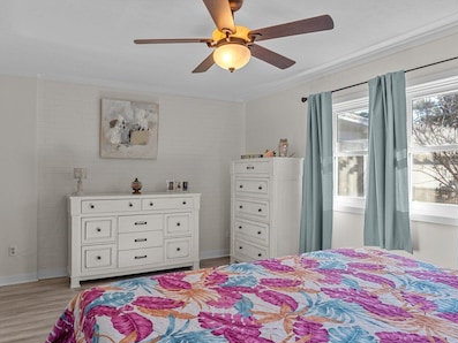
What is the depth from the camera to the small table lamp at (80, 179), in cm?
410.5
